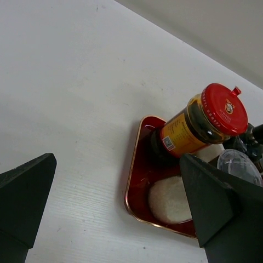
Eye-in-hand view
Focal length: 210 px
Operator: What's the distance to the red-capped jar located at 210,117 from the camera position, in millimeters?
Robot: That's 231 millimeters.
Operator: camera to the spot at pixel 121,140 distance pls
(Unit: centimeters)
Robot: The camera is 32.5 centimeters from the spot at pixel 121,140.
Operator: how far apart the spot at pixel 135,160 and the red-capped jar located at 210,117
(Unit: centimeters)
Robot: Estimated: 12.7 centimeters.
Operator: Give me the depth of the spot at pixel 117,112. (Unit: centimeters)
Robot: It's about 34.5 centimeters away.
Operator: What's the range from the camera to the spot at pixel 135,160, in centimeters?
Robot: Close to 31.3 centimeters.
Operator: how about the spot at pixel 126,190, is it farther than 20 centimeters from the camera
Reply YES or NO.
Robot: YES
